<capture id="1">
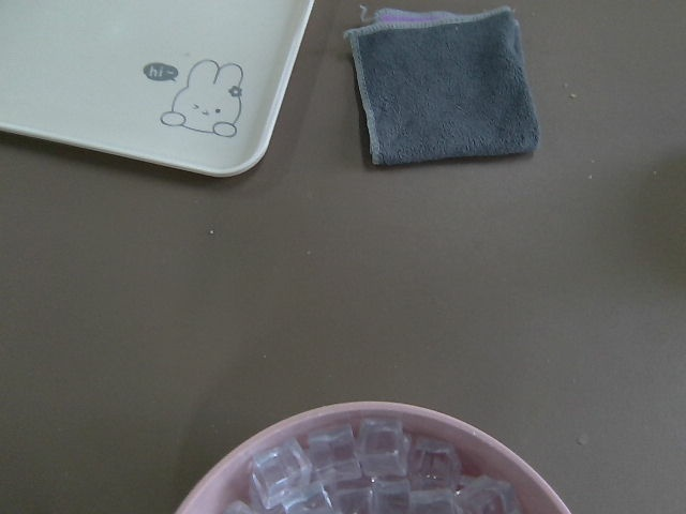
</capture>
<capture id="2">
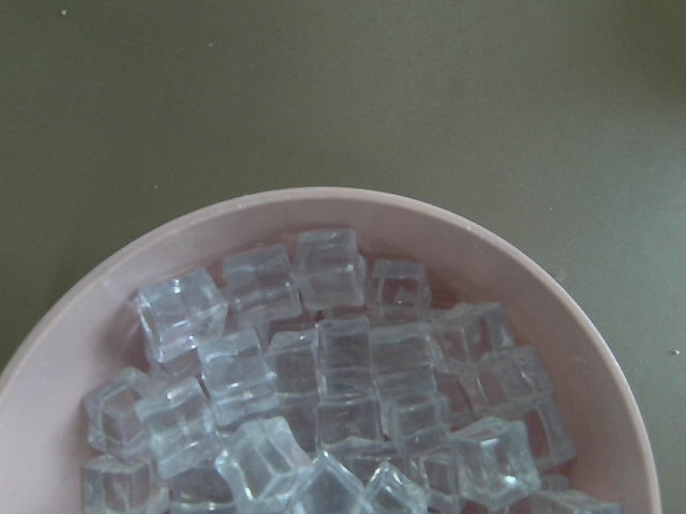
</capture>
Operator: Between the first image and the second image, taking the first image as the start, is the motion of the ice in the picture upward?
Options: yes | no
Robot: yes
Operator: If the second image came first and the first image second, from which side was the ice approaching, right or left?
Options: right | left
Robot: left
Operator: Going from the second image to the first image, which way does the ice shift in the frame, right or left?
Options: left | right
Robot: right
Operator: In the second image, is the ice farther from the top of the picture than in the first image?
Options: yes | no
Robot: no
